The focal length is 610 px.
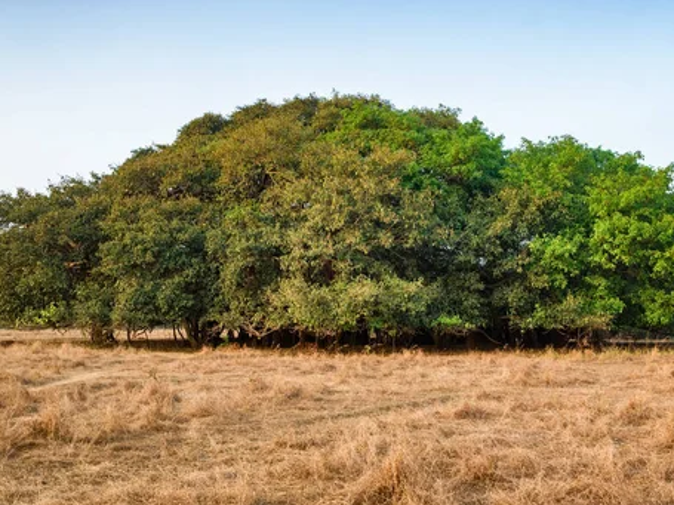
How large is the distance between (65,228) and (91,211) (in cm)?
143

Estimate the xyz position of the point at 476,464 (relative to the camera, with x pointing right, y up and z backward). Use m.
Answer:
(1.53, -2.33, -6.69)

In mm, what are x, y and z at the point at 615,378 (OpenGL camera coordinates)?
(6979, -3156, -15037)

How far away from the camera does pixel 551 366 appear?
17179mm

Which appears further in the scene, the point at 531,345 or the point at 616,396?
the point at 531,345

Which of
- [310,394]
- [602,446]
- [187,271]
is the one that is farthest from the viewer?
[187,271]

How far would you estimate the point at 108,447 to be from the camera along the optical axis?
829cm

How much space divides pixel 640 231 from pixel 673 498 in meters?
18.2

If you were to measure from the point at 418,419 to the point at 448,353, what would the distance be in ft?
50.9

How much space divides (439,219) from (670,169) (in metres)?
9.03

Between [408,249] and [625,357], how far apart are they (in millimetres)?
8863

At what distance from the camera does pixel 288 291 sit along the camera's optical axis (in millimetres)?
22328

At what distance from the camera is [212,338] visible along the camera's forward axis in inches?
1207

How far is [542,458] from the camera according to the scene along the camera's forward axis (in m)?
7.30

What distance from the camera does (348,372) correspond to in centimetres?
1641

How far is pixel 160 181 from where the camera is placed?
28.7 meters

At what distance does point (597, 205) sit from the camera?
2340 cm

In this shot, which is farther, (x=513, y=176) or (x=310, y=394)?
(x=513, y=176)

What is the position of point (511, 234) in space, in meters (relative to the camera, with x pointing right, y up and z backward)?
(6.99, 0.71, -24.18)

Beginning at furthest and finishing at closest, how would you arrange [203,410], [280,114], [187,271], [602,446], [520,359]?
[280,114], [187,271], [520,359], [203,410], [602,446]

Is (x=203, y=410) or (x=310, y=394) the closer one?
(x=203, y=410)

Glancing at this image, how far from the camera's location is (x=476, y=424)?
950cm

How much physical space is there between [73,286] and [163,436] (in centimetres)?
2194
